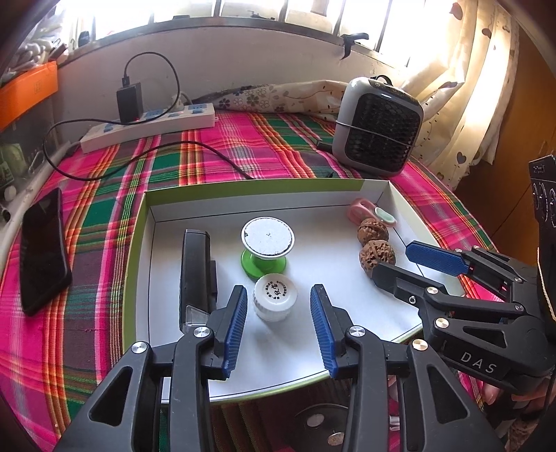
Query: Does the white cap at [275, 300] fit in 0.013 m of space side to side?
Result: Nope
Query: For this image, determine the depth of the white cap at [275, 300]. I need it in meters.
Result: 0.123 m
